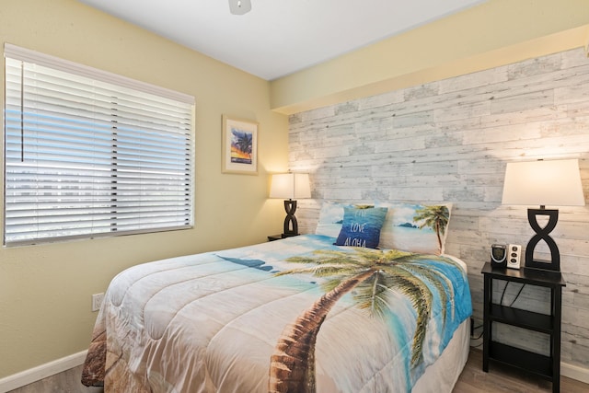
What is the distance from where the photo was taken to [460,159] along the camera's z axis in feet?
8.12

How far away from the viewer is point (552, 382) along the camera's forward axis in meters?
1.80

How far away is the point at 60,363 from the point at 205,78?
104 inches

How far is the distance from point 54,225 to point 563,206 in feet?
11.5

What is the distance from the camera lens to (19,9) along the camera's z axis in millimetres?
1868

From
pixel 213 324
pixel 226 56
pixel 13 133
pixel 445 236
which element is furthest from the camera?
pixel 226 56

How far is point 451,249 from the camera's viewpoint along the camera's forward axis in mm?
2514

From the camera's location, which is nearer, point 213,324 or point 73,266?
point 213,324

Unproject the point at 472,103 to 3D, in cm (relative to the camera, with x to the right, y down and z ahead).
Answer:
(150, -78, 242)

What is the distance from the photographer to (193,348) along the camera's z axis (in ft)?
3.43

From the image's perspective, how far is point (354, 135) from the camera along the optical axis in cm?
318

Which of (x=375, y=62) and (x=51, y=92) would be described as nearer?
(x=51, y=92)

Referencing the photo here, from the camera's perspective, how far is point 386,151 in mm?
2934

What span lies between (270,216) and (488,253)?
91.6 inches

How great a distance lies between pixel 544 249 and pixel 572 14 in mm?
1568

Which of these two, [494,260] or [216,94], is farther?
[216,94]

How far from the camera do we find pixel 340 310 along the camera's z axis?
1131 millimetres

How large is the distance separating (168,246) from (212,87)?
1.65 m

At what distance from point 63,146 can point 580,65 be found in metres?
3.66

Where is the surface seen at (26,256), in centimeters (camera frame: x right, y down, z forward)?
(-178, 40, 191)

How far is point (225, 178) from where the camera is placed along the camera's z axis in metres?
3.12

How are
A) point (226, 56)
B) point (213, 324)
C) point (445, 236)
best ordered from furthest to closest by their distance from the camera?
point (226, 56), point (445, 236), point (213, 324)

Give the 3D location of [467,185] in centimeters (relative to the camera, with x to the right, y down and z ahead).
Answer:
(146, -9, 244)
